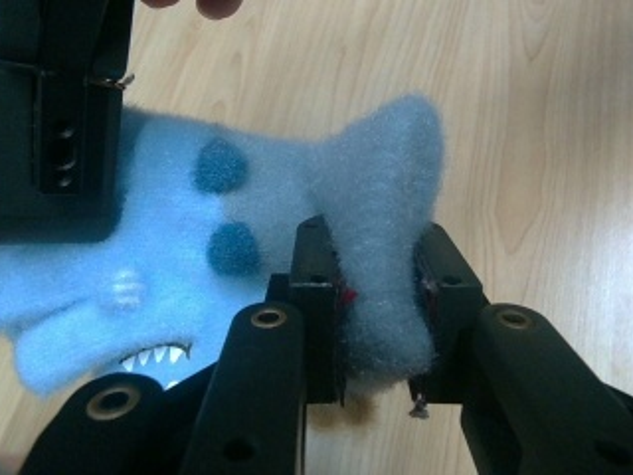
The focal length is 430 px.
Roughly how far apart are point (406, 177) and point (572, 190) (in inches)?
7.06

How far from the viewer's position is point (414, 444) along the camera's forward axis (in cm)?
20.3

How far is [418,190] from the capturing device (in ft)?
0.293

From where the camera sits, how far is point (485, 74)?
26.8 cm

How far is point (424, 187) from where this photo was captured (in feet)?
0.297

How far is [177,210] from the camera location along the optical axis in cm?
9.8

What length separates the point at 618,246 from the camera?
205mm

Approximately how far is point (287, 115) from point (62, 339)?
230mm

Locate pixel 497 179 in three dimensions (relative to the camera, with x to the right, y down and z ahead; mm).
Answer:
(102, -33, 240)

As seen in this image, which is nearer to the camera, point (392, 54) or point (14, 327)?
point (14, 327)

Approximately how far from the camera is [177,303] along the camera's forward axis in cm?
9.8

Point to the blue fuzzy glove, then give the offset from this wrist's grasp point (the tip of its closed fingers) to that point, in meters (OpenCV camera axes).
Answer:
(206, 246), offset (-0.037, -0.006, -0.014)

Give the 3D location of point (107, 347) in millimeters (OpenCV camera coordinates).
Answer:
(-47, 25, 98)

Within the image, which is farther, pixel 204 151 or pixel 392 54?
pixel 392 54

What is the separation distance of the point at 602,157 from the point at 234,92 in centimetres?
25.8

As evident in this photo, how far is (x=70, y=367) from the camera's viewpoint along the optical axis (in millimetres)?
121

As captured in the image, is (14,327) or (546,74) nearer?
(14,327)
